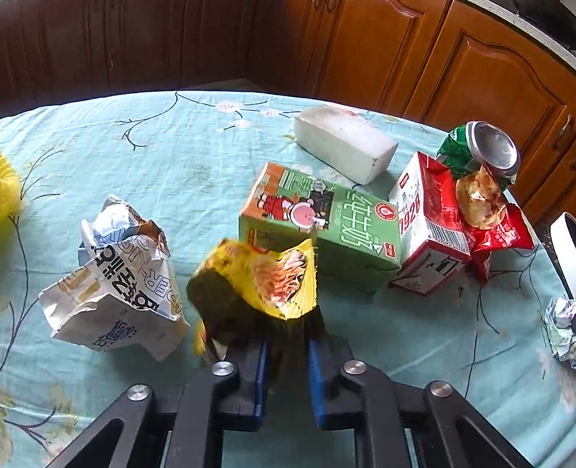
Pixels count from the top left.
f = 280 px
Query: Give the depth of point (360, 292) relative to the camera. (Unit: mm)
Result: around 158mm
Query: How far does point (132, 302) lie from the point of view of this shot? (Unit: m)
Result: around 0.10m
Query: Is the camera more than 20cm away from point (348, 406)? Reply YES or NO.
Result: NO
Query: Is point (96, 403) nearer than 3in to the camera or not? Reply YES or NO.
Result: NO
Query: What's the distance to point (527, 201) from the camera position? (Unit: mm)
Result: around 516mm
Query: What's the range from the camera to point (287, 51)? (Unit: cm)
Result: around 99cm
